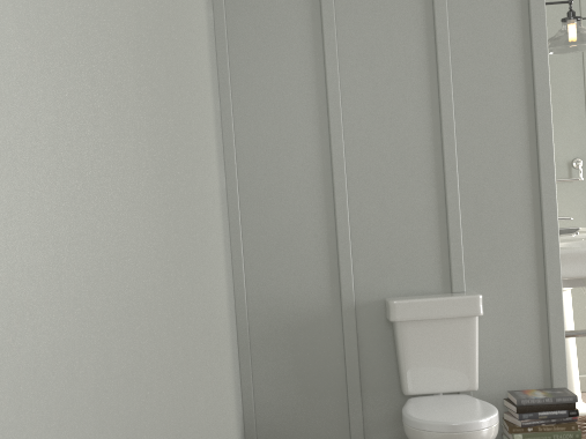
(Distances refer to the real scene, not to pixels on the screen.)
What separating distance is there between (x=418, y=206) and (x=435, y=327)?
0.44m

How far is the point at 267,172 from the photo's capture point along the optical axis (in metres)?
3.71

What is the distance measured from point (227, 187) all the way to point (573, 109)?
2.55m

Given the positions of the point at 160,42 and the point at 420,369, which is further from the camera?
the point at 420,369

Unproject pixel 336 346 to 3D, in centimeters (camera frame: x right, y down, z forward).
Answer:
(16, 46, 374)

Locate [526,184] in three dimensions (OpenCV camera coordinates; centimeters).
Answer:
(84, -13, 374)

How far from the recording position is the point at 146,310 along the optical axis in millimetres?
927

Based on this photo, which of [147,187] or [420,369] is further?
[420,369]

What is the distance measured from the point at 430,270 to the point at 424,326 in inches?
8.8

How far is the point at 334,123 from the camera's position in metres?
3.70

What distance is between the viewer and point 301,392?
3736 millimetres

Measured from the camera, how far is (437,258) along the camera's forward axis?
374 centimetres

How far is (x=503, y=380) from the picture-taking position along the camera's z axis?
3.76 meters

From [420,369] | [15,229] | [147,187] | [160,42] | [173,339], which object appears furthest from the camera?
[420,369]

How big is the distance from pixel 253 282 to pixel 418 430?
2.69ft

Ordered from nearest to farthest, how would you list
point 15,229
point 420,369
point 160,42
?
1. point 15,229
2. point 160,42
3. point 420,369

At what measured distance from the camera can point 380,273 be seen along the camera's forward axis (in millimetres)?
3734

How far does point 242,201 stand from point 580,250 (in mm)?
1290

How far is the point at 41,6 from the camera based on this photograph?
54 cm

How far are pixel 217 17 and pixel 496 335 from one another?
5.01 feet

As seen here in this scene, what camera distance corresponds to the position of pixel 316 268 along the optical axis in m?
3.72

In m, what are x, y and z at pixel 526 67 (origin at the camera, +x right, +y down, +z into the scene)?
(0.83, -0.54, 3.73)
